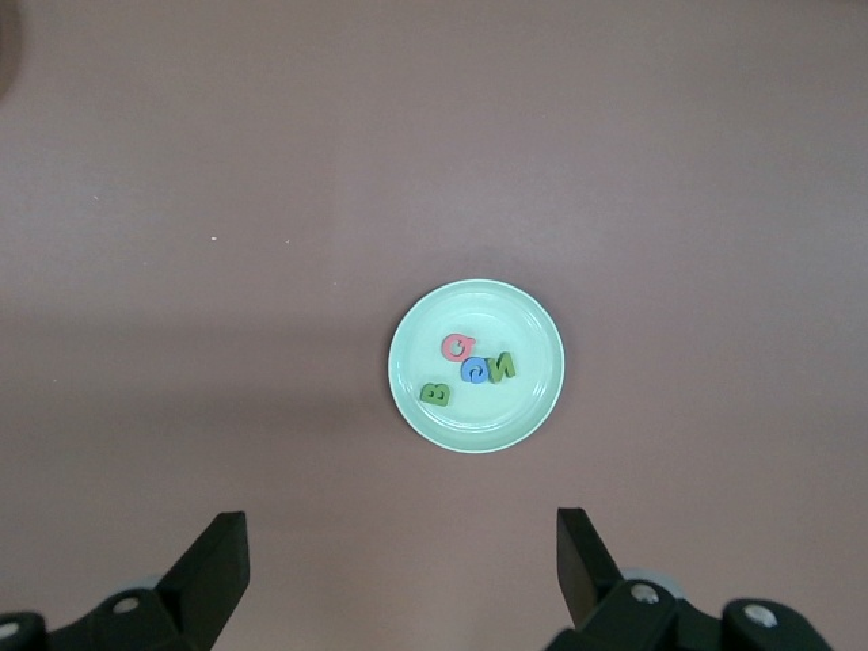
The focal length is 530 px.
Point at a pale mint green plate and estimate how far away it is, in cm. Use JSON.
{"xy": [475, 423], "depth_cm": 61.5}
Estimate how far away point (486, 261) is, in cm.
60.0
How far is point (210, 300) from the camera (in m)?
0.589
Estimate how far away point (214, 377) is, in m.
0.599
